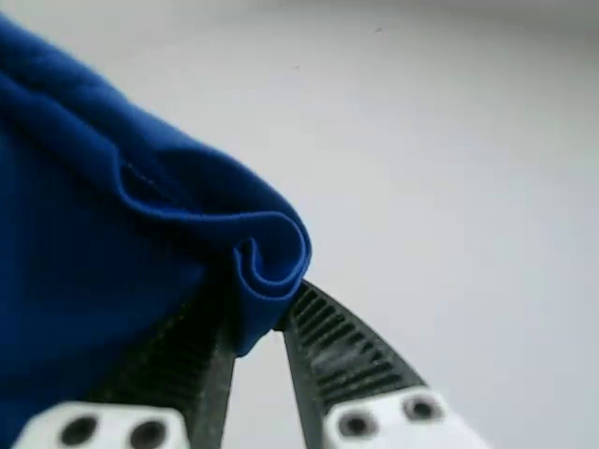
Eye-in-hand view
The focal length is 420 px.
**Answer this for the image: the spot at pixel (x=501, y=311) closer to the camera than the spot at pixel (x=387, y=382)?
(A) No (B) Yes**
(A) No

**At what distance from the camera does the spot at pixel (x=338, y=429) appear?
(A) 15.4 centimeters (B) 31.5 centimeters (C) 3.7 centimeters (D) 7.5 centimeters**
(D) 7.5 centimeters

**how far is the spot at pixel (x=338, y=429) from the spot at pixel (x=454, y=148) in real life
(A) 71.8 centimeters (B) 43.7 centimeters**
(B) 43.7 centimeters

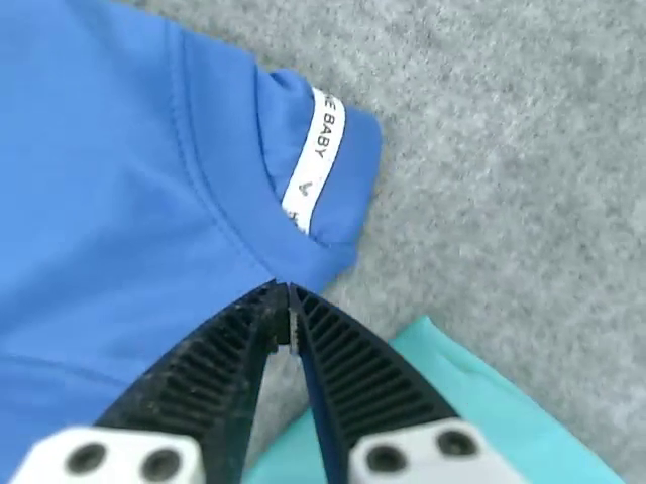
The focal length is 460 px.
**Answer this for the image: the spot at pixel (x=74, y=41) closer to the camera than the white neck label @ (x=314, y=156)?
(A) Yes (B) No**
(A) Yes

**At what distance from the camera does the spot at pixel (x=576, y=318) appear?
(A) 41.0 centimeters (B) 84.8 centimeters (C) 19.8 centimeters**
(C) 19.8 centimeters

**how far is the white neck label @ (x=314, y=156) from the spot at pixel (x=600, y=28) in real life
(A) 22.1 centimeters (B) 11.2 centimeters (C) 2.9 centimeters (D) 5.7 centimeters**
(B) 11.2 centimeters

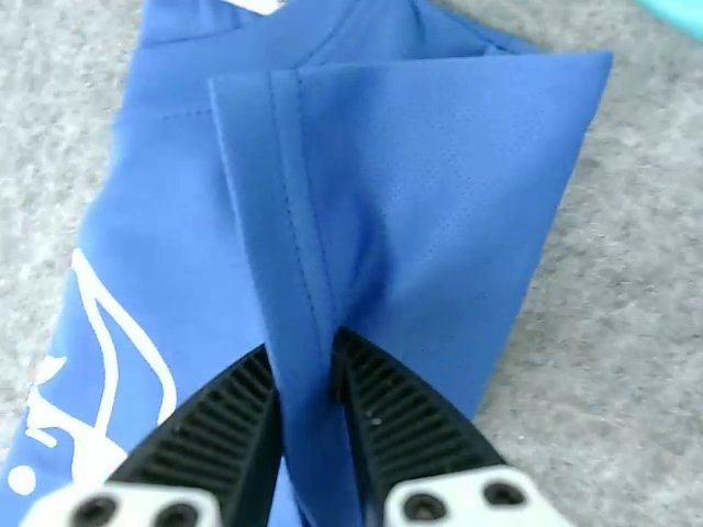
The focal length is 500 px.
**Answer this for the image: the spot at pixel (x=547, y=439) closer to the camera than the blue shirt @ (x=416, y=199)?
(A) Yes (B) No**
(B) No

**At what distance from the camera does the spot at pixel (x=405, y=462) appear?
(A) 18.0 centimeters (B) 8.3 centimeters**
(B) 8.3 centimeters

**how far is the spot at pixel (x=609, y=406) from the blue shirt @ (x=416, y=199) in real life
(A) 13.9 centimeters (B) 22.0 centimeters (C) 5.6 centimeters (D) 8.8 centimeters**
(D) 8.8 centimeters

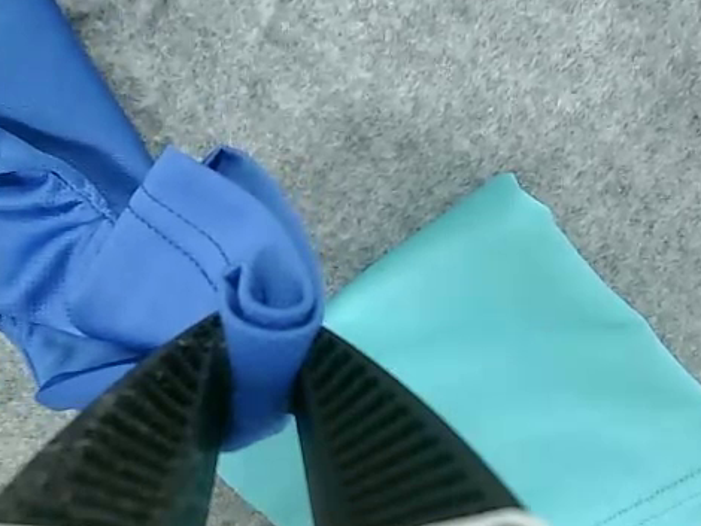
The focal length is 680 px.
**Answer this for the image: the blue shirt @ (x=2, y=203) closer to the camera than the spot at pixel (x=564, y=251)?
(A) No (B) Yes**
(B) Yes

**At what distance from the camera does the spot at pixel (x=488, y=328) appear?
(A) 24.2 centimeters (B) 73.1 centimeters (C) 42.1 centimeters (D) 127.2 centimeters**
(A) 24.2 centimeters

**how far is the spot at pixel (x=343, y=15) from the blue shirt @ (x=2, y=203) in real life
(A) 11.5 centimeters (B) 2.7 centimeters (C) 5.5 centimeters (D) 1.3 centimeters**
(A) 11.5 centimeters

